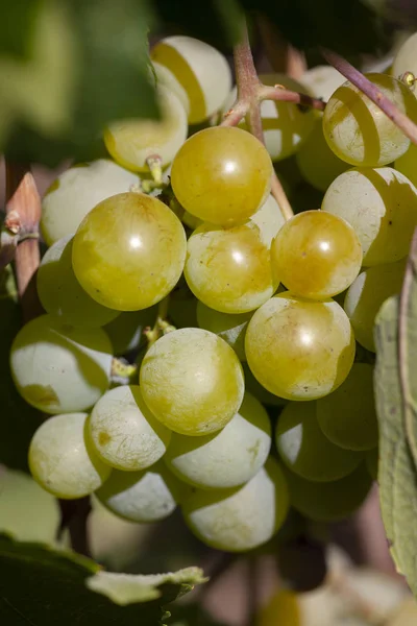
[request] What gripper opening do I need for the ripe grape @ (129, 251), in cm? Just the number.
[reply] 1.7
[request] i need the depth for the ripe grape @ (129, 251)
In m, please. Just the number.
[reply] 0.152
